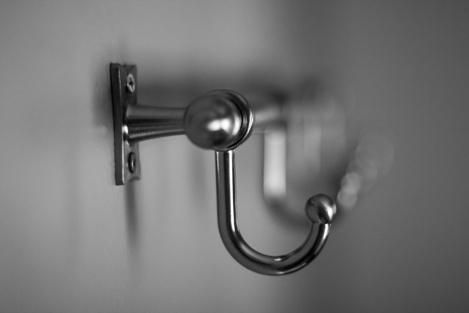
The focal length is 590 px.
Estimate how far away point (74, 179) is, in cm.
20.0
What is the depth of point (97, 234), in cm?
21.4
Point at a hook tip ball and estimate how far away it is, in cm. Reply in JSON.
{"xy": [320, 209], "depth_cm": 23.7}
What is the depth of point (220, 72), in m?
0.294
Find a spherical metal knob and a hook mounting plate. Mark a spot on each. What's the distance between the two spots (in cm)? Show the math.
Spherical metal knob: at (216, 121), depth: about 20.0 cm
Hook mounting plate: at (120, 127), depth: about 22.5 cm
Gap in the image plane: about 3.8 cm
Depth gap = 22.5 - 20.0 = 2.5 cm
Straight-line distance = sqrt(gap in the image plane^2 + depth gap^2) = sqrt(3.8^2 + 2.5^2) = 4.5 cm
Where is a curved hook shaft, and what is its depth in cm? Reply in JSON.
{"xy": [241, 245], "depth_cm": 23.7}
